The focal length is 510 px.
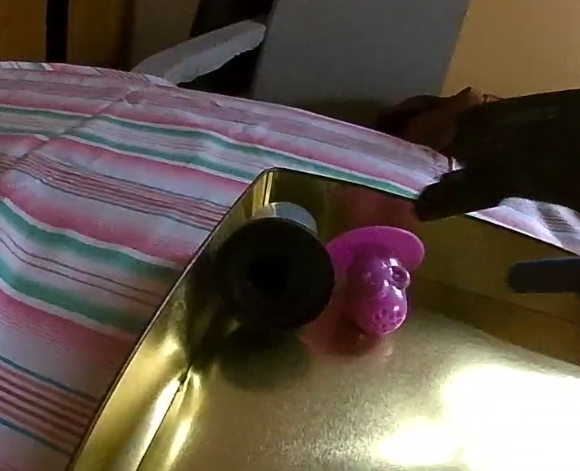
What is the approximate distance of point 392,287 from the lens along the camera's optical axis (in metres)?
0.25

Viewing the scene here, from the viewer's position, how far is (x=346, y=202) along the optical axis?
0.992ft

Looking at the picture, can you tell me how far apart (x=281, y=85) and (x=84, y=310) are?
864mm

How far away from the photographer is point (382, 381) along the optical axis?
0.786ft

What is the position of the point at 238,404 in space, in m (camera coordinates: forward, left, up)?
(0.216, 0.024, -0.075)

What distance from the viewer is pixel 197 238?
1.062 ft

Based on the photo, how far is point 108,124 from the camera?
0.46 meters

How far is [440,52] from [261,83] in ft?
1.22

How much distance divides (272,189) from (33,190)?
0.19 meters

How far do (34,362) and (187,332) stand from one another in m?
0.08

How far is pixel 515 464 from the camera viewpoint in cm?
20.6

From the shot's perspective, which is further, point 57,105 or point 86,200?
point 57,105

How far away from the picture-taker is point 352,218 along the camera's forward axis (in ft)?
1.00

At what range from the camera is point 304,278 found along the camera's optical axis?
0.787 feet

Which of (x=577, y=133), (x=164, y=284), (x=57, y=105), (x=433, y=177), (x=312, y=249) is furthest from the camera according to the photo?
(x=57, y=105)

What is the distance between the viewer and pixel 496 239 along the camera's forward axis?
0.958 ft

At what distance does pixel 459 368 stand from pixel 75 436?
7.78 inches

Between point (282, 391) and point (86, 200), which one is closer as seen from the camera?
point (282, 391)

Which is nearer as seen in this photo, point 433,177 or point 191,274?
point 191,274

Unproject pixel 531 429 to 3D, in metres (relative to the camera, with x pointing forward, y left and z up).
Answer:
(0.225, -0.125, -0.096)

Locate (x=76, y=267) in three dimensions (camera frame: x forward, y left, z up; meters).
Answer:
(0.286, 0.129, -0.014)

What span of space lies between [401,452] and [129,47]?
1.44m

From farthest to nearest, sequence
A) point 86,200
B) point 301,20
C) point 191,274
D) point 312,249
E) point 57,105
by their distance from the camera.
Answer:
point 301,20 → point 57,105 → point 86,200 → point 312,249 → point 191,274
